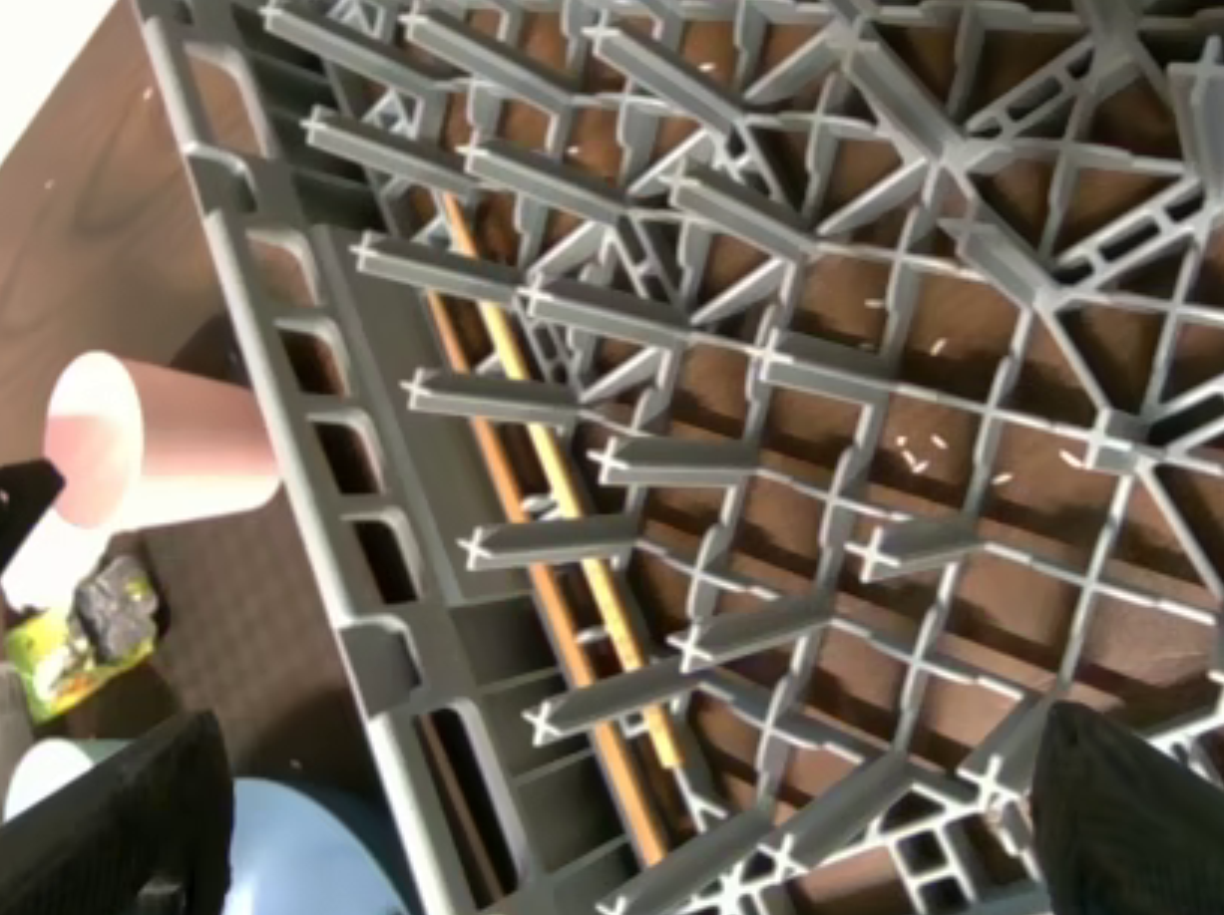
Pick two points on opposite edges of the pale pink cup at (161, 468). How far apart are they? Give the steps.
True span ≈ 6.6 cm
Edges: (161, 369), (161, 524)
Span in the image = 524 - 369 = 155 px
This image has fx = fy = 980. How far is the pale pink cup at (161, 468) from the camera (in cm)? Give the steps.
Distance = focal length · true span / span in the image = 980 · 6.6 / 155 = 41.7 cm
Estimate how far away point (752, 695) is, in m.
0.311
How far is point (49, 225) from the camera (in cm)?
60.5
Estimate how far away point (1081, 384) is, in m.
0.269
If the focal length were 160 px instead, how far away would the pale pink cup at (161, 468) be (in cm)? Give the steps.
Distance = focal length · true span / span in the image = 160 · 6.6 / 155 = 6.8 cm
